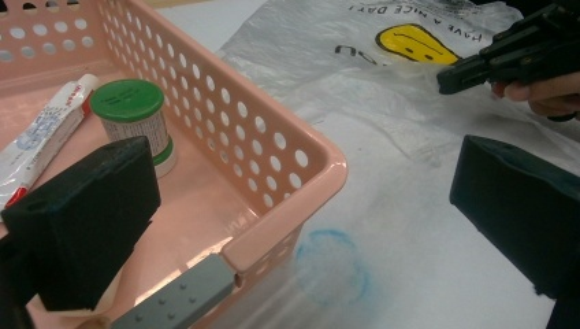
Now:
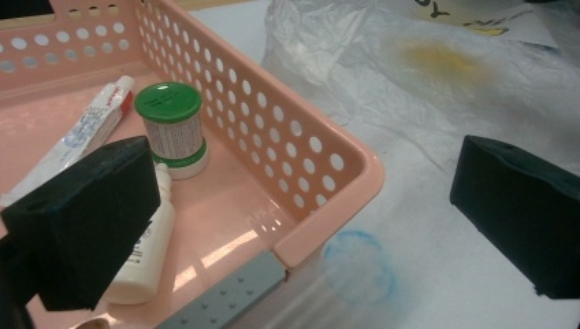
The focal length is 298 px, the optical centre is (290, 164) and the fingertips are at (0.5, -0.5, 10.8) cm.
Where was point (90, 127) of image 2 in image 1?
[46, 128]
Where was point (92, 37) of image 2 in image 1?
[51, 34]
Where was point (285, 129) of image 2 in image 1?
[249, 126]
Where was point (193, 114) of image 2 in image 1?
[154, 112]
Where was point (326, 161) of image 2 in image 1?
[291, 157]
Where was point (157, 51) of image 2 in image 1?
[123, 48]
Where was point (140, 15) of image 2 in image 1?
[103, 11]
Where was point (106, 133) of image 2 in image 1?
[65, 134]
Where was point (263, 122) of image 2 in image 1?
[228, 119]
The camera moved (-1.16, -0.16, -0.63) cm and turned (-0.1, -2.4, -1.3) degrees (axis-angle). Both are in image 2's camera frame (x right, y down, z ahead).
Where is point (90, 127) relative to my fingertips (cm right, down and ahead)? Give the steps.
Same point in image 1: (46, 128)
Lens distortion: small
With the camera's turn undone = (46, 128) rotated by (0.1, 2.4, 1.3) degrees = (67, 123)
Disparity in x = 67 - 90 = -23 px
Pixels from centre = 67 - 290 = -223 px
Depth = (focal length * move right - pixels from centre * move ahead) / disparity = (298 * (-1.16) - (-223) * (-0.63)) / (-23) = (-345.68 - 140.49) / (-23) = -486.17 / (-23) = 21.1 cm
Right of the camera ≈ -14.3 cm
Down from the camera ≈ -2.7 cm
Offset = (right, down, depth) - fingertips = (-14.3, -2.7, 21.1) - (0.5, -0.5, 10.8) = (-14.8, -2.2, 10.3) cm
Between the fingers? no
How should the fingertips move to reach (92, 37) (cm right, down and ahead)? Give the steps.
Same point in image 1: (51, 34)
Lens distortion: small
With the camera's turn undone = (51, 34) rotated by (0.1, 2.4, 1.3) degrees = (74, 32)
Disparity in x = 74 - 92 = -18 px
Pixels from centre = 74 - 290 = -216 px
Depth = (focal length * move right - pixels from centre * move ahead) / disparity = (298 * (-1.16) - (-216) * (-0.63)) / (-18) = (-345.68 - 136.08) / (-18) = -481.76 / (-18) = 26.8 cm
Right of the camera ≈ -18.0 cm
Down from the camera ≈ -11.6 cm
Offset = (right, down, depth) - fingertips = (-18.0, -11.6, 26.8) - (0.5, -0.5, 10.8) = (-18.5, -11.1, 16.0) cm
Between the fingers? no
